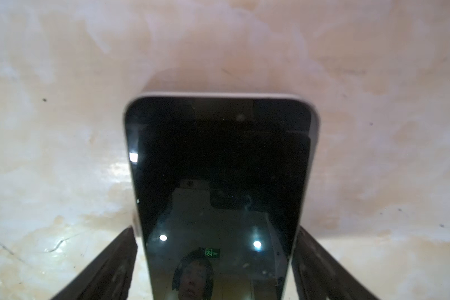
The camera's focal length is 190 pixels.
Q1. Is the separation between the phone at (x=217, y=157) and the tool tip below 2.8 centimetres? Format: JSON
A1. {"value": false}

